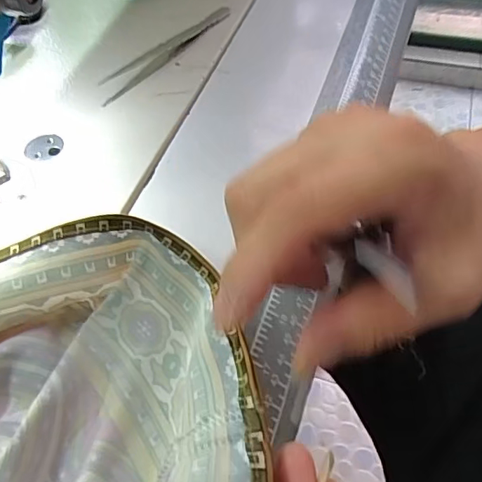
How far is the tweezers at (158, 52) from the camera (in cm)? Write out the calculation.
Edges: (102, 105), (229, 14)
True size parallel to the image plane ≈ 11.1 cm
Apparent size = √((229 - 102)² + (105 - 14)²) = 156 px
Focal length ≈ 500 px
Depth = focal length · true size / apparent size = 500 · 11.1 / 156 = 35.6 cm
